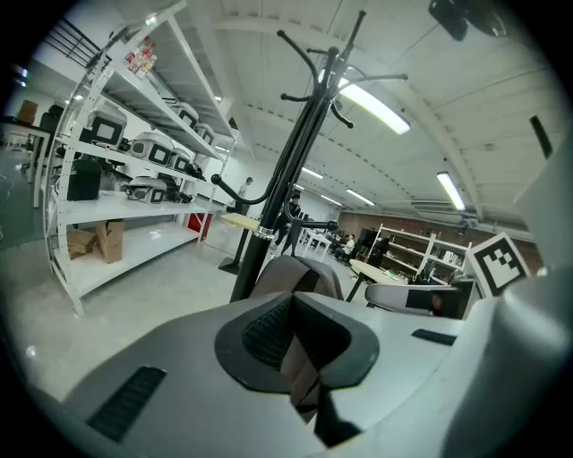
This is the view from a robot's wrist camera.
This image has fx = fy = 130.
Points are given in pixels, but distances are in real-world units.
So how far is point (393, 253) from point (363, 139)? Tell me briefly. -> From point (393, 253) to point (363, 139) it is 3.50 metres.
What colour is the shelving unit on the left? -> The shelving unit on the left is white.
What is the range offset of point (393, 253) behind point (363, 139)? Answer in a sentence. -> Subtracting the depth of point (363, 139) from that of point (393, 253) gives 1.52 metres.
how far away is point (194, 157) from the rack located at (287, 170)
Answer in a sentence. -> The 3D distance between the rack located at (287, 170) and point (194, 157) comes to 2.40 metres.
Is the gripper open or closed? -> I can't tell for sure whether the gripper is open or closed.
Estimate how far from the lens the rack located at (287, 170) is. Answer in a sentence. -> The range from the camera to the rack located at (287, 170) is 0.28 metres.
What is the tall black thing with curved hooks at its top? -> A coat rack
